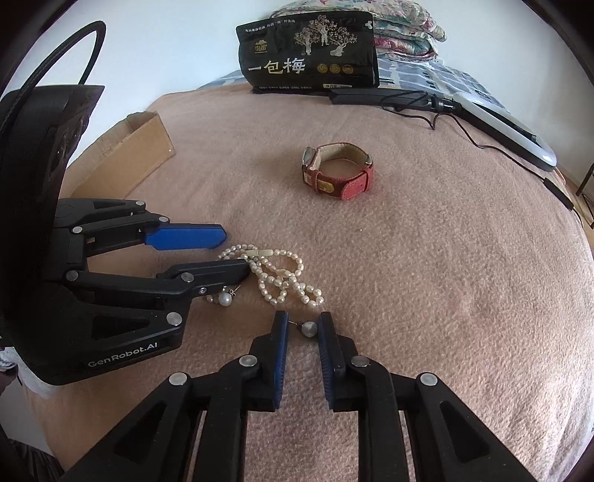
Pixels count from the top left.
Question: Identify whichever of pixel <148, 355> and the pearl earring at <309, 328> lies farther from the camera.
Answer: the pearl earring at <309, 328>

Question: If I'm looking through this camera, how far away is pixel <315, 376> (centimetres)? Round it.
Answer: about 10 cm

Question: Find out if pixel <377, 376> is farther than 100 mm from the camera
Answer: no

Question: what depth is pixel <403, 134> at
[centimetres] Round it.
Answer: about 22 cm

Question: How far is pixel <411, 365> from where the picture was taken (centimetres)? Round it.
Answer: about 10 cm

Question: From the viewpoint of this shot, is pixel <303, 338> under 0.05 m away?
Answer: no

